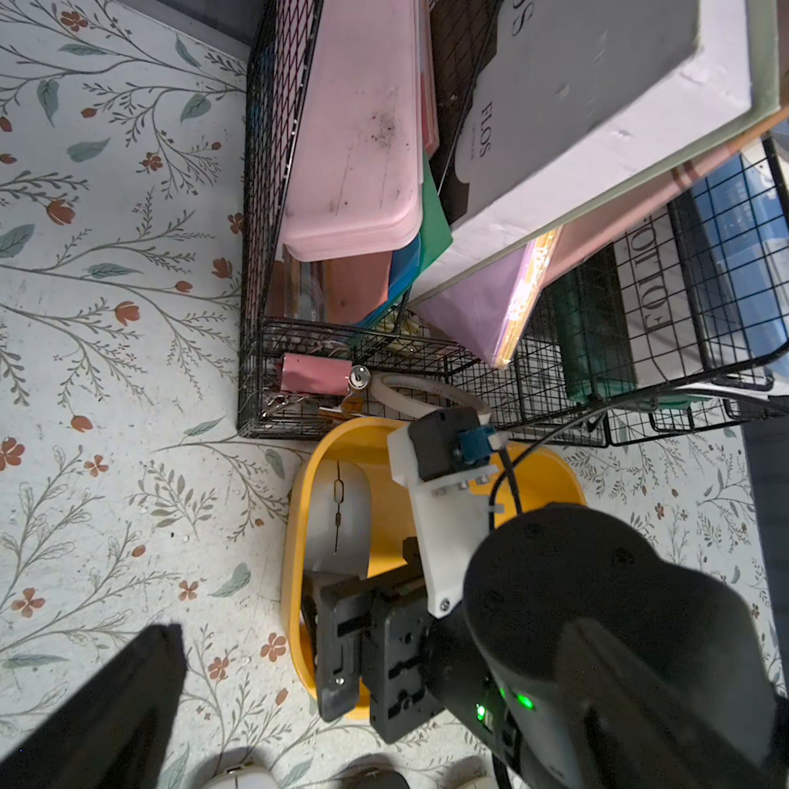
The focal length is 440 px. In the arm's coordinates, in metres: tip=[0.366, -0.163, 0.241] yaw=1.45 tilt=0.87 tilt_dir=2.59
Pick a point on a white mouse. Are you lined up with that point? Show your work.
White mouse: at (336, 549)
Spot straight below the gripper: (210, 572)
Offset right in the picture ≈ 0.076 m
Offset up in the picture ≈ 0.013 m
Picture right, in the arm's axes = (cos(yaw), sin(yaw)) = (cos(1.45), sin(1.45)) = (0.121, 0.993)
Picture up, in the arm's axes = (-sin(yaw), cos(yaw)) = (-0.993, 0.121)
Move = offset right × picture right + offset up × picture up = 0.076 × (0.121, 0.993) + 0.013 × (-0.993, 0.121) = (-0.004, 0.077) m
Goal = tip + move = (0.366, -0.163) + (-0.004, 0.077) = (0.362, -0.086) m
Length of the move = √((-0.004)² + 0.077²) = 0.077 m
Lined up (within 0.02 m)? 0.077 ≥ 0.02, so no
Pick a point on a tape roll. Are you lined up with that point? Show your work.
Tape roll: at (407, 406)
Spot straight below the gripper: (210, 572)
Offset right in the picture ≈ 0.106 m
Offset up in the picture ≈ 0.099 m
Picture right, in the arm's axes = (cos(yaw), sin(yaw)) = (cos(1.45), sin(1.45)) = (0.121, 0.993)
Picture up, in the arm's axes = (-sin(yaw), cos(yaw)) = (-0.993, 0.121)
Move = offset right × picture right + offset up × picture up = 0.106 × (0.121, 0.993) + 0.099 × (-0.993, 0.121) = (-0.085, 0.117) m
Goal = tip + move = (0.366, -0.163) + (-0.085, 0.117) = (0.281, -0.046) m
Length of the move = √((-0.085)² + 0.117²) = 0.145 m
Lined up (within 0.02 m)? 0.145 ≥ 0.02, so no
